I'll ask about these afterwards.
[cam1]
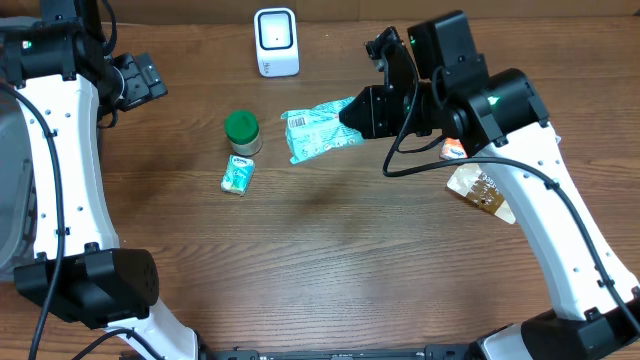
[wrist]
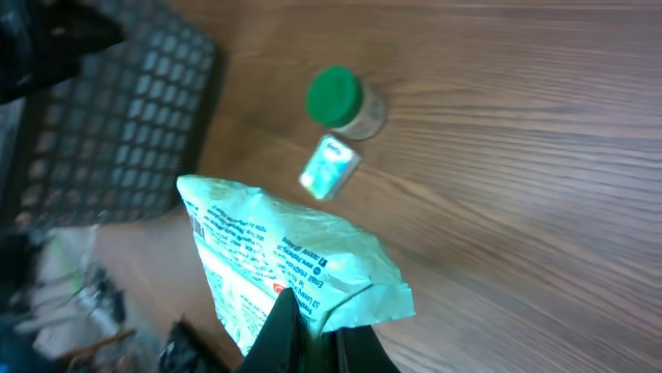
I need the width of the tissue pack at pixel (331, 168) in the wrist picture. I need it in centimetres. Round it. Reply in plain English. Approximately 5 centimetres.
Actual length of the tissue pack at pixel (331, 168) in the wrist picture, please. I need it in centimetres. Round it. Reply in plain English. It measures roughly 8 centimetres.
